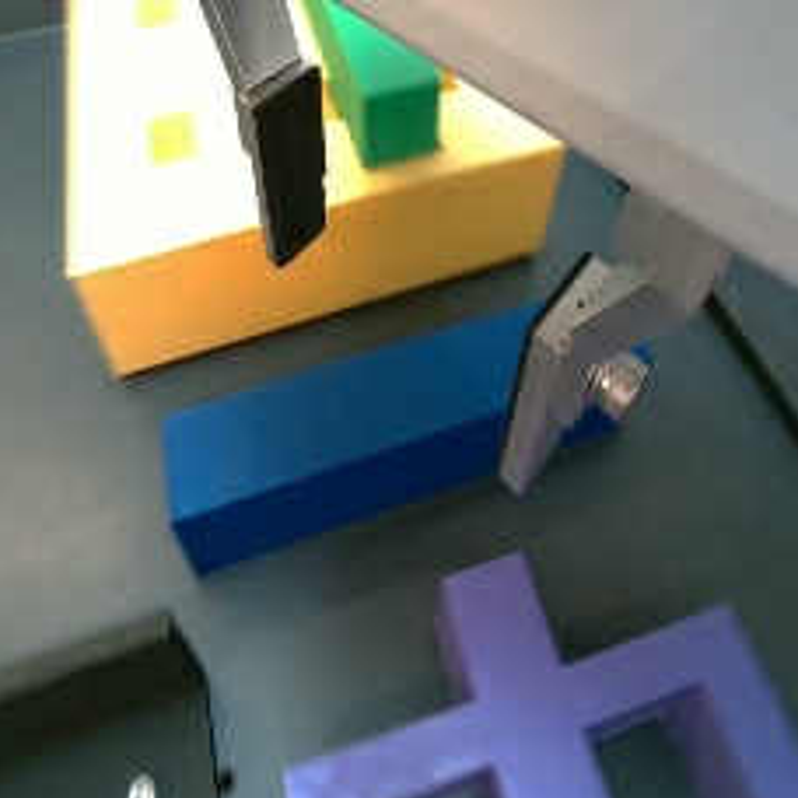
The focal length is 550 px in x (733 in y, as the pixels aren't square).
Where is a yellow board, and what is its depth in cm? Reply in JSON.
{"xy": [166, 243], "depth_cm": 23.3}
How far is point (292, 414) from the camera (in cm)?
21.5
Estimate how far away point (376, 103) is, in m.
0.23
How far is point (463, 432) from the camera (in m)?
0.22
